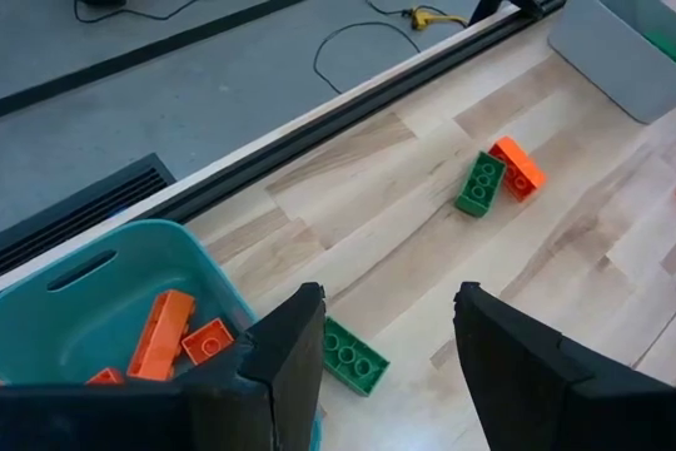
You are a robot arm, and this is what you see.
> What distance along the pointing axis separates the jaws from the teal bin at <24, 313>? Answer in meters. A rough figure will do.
0.13
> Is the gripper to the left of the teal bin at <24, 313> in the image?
no
